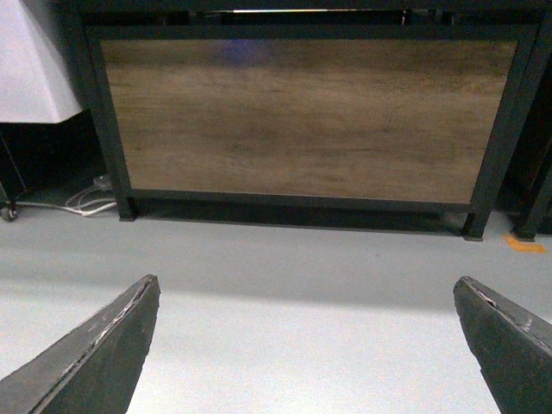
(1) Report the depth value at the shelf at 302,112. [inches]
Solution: 33.7
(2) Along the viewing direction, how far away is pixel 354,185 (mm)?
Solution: 948
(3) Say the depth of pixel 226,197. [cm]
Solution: 102.0
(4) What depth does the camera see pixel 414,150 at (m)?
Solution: 0.877
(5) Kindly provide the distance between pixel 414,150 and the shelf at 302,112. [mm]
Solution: 303
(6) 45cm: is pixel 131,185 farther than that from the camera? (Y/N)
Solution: Y
